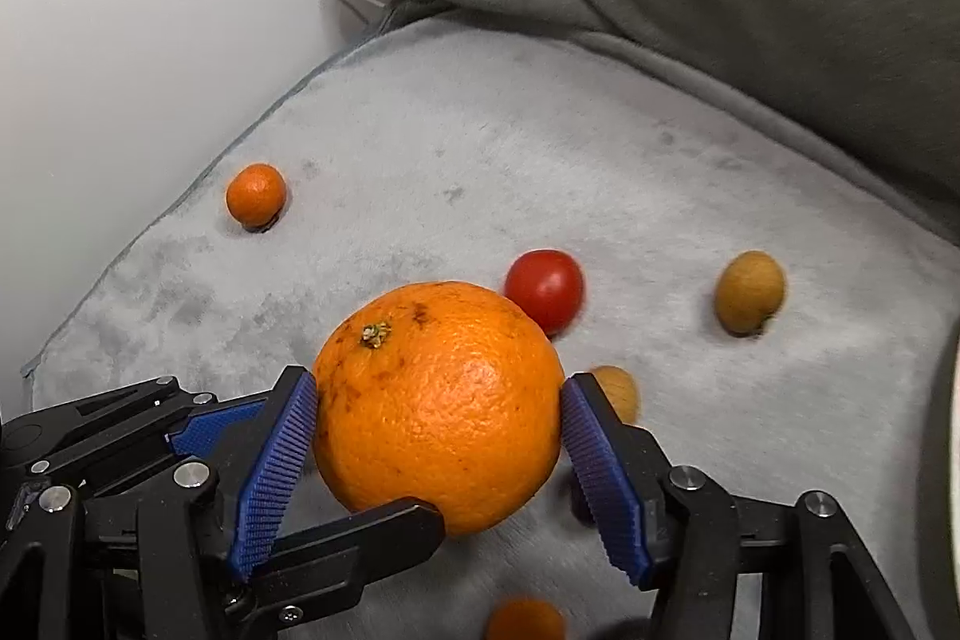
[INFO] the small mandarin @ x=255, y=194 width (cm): 3.8
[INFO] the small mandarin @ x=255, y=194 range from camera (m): 0.264
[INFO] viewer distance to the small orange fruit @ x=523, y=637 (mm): 112
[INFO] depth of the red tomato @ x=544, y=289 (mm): 175
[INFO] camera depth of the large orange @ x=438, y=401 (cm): 10.3
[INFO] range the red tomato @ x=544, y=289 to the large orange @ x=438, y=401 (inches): 3.3
